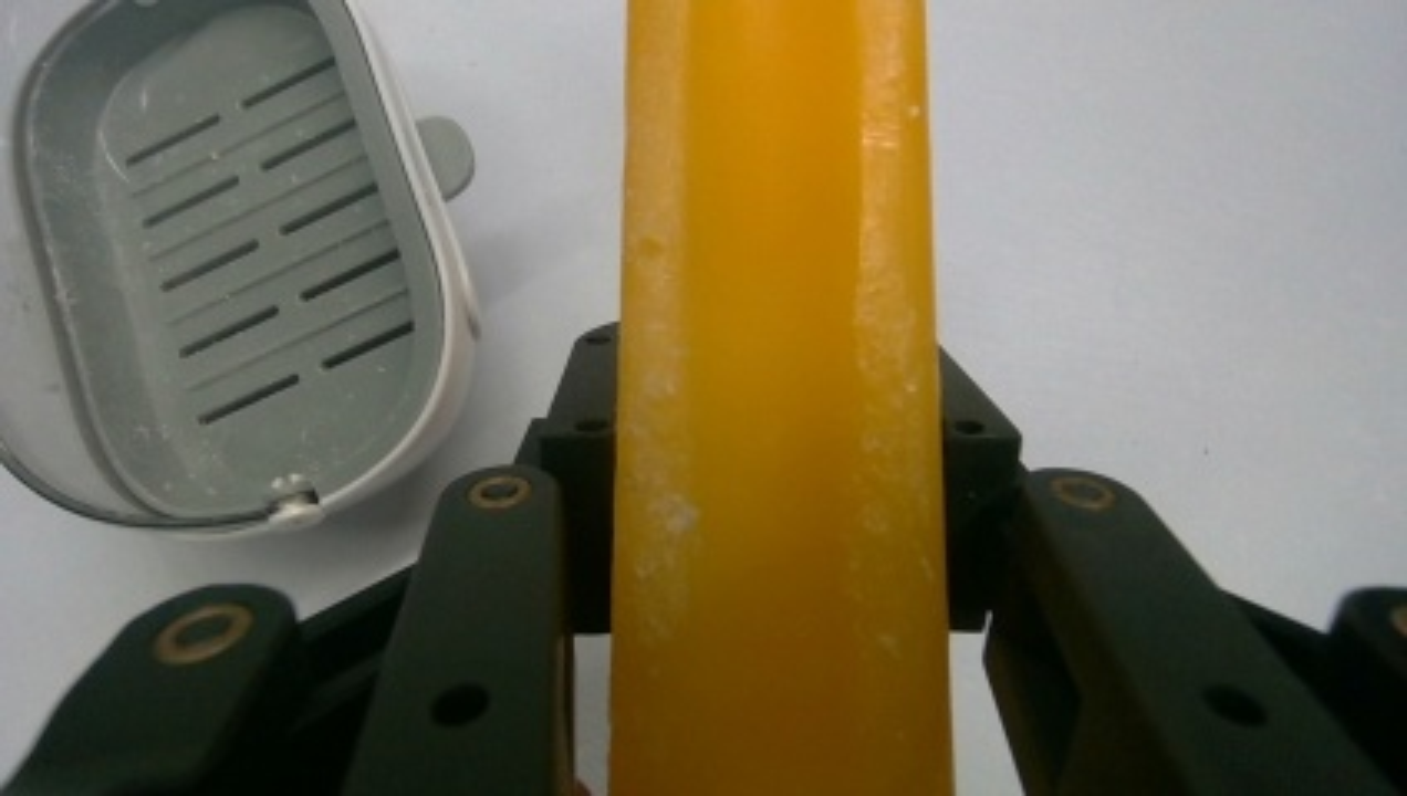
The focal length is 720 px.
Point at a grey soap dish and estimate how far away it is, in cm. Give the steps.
Location: (230, 276)
Edge pixels: (14, 268), (462, 268)
Apparent size = 462 - 14 = 448 px
Real size: about 9.3 cm
Depth = focal length * real size / apparent size = 720 * 9.3 / 448 = 14.9 cm
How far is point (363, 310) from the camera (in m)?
0.154
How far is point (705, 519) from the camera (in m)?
0.073
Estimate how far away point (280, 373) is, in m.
0.156
